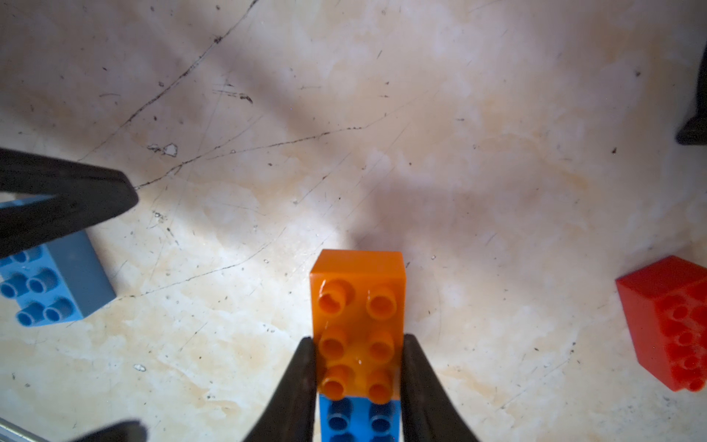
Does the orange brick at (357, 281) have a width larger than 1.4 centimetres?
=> Yes
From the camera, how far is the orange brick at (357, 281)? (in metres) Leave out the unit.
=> 0.081
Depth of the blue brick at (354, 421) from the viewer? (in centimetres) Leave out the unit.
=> 9.2
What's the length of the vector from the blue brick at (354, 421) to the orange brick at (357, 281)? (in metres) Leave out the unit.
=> 0.052
